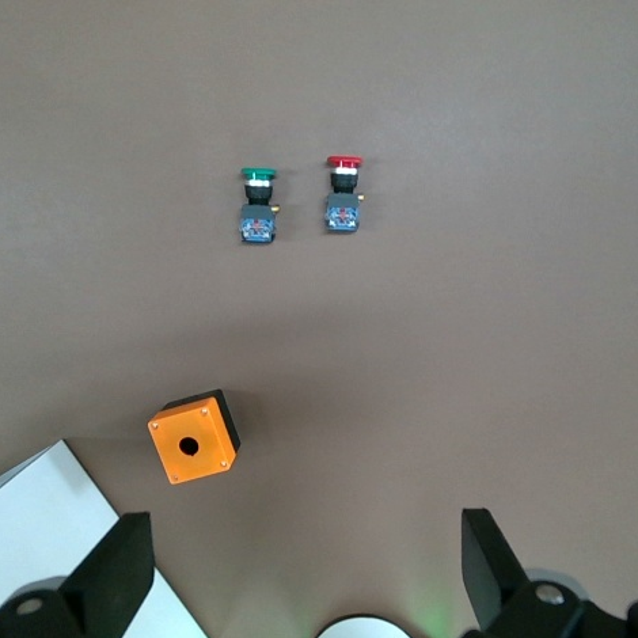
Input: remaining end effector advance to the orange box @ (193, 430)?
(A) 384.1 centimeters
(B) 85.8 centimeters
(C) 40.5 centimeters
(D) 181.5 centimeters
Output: C
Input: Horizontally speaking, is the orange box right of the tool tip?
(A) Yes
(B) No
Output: B
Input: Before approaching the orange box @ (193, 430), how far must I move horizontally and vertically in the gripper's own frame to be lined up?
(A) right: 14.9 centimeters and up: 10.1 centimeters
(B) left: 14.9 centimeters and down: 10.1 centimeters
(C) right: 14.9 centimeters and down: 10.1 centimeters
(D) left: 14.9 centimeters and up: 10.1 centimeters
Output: B
